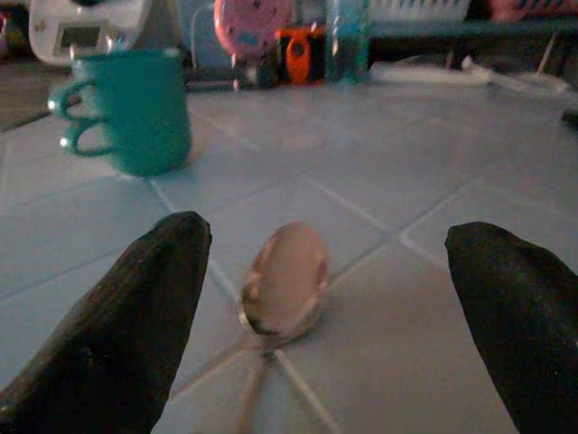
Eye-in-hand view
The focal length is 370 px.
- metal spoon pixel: 283,281
